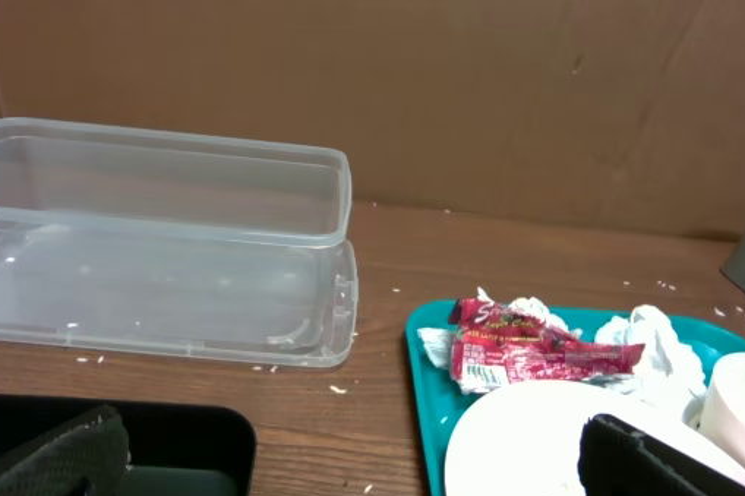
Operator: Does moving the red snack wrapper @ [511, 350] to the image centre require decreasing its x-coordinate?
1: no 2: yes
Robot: 2: yes
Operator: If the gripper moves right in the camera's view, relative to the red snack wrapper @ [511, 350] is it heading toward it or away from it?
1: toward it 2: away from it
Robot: 1: toward it
